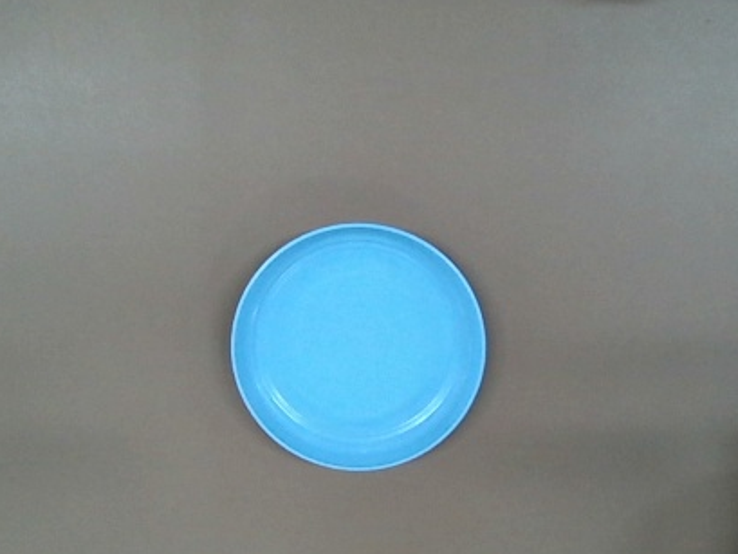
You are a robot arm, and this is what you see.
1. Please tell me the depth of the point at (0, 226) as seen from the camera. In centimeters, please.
approximately 55.5cm
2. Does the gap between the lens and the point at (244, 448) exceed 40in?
nope
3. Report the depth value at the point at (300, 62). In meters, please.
approximately 0.541m
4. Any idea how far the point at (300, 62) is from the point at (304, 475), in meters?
approximately 0.334m
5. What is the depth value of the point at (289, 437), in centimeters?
approximately 56.3cm
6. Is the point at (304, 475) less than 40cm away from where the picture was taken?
nope
